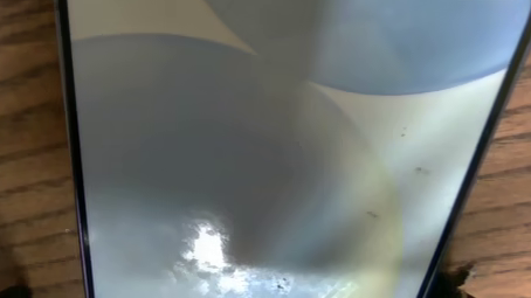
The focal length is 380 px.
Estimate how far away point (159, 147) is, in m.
0.069
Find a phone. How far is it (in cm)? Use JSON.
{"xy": [289, 85], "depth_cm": 6.3}
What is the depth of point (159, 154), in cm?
7.0
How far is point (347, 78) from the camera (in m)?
0.062
